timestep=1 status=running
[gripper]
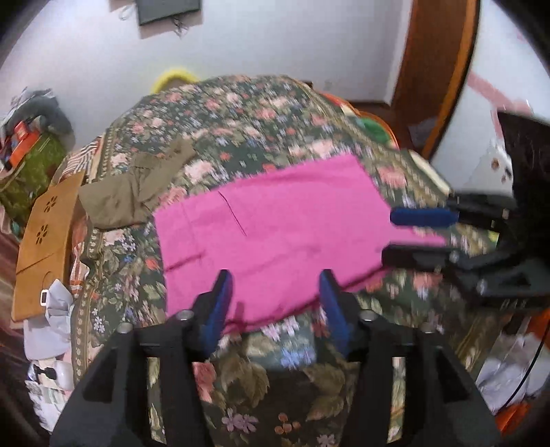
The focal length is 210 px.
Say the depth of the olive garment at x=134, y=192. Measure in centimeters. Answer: 41.6cm from the camera.
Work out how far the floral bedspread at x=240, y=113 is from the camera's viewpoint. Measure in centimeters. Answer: 53.5cm.
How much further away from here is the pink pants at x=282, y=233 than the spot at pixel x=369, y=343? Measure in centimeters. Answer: 17.4cm.
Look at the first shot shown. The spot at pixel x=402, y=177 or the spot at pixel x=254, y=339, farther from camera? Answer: The more distant is the spot at pixel x=402, y=177.
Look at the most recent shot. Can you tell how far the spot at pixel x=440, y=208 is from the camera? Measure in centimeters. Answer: Its depth is about 13.2cm.
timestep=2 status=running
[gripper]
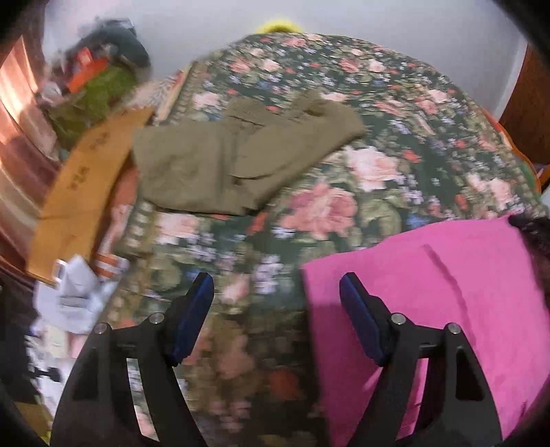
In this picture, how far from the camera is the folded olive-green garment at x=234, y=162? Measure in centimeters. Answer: 29.1cm from the camera.
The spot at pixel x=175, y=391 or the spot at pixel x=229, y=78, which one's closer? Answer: It's the spot at pixel x=175, y=391.
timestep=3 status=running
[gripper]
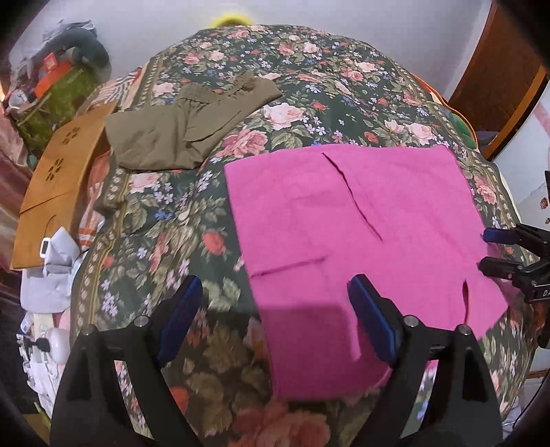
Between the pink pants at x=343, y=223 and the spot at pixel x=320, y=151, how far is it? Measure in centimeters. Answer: Just about 9.3cm.
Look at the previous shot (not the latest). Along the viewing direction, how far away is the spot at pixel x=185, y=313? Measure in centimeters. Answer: Roughly 7.7cm.
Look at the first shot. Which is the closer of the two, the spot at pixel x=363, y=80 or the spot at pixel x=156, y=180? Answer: It's the spot at pixel x=156, y=180.
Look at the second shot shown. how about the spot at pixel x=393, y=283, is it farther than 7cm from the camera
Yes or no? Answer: yes
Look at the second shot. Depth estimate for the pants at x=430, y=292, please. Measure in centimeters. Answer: The depth is 10.3cm.
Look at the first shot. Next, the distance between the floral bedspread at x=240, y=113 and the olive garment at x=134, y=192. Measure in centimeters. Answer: It comes to 35.4cm.
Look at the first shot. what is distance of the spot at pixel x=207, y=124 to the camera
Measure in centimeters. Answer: Looks like 58.5cm.
